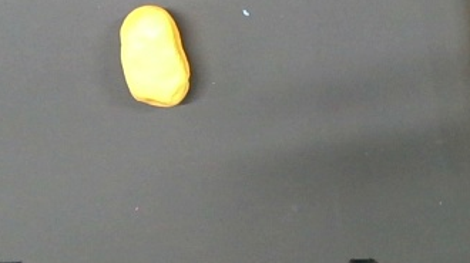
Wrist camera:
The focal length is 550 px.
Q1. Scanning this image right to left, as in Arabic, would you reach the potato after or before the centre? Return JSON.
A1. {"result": "after"}

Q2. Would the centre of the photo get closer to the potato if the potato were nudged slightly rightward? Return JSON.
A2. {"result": "yes"}

